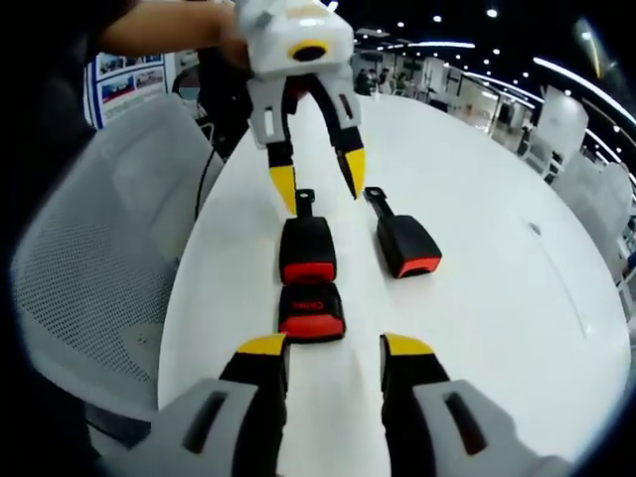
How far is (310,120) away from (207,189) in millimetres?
414

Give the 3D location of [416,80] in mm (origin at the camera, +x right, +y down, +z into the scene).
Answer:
(2136, -3771, 3433)

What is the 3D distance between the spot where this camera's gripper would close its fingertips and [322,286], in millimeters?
48

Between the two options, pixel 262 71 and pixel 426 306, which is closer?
pixel 262 71

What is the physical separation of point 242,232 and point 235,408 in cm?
21.2

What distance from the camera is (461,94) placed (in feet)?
10.617

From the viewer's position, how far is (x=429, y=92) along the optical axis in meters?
3.503

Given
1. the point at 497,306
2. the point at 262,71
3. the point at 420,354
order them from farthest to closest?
the point at 497,306 > the point at 262,71 > the point at 420,354

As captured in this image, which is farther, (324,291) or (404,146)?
(404,146)

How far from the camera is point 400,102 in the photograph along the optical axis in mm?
1036

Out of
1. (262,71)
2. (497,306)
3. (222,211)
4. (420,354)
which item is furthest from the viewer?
(222,211)

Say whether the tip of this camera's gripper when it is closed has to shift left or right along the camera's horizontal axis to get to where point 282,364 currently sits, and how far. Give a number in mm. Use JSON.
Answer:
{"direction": "left", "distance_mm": 22}

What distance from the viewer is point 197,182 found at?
29.3 cm

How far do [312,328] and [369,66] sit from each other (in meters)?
5.315

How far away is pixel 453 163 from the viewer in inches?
16.19

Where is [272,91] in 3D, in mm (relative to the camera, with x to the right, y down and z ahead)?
(-43, -127, 138)

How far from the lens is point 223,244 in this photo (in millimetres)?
221

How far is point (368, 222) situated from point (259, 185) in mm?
173

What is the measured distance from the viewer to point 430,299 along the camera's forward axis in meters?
0.181

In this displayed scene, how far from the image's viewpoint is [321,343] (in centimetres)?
15.5

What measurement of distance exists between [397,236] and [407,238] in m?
0.011

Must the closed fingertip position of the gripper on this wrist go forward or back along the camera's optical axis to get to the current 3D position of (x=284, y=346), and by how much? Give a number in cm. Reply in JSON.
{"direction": "back", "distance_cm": 3.5}

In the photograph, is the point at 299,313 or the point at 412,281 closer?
the point at 299,313

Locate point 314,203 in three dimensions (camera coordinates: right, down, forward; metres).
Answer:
(-0.013, -0.053, 0.274)

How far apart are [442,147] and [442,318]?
1.702ft

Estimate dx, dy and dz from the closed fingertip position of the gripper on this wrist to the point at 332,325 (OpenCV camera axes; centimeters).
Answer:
(0.2, -0.3, 1.7)

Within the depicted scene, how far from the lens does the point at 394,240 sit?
19.8 centimetres
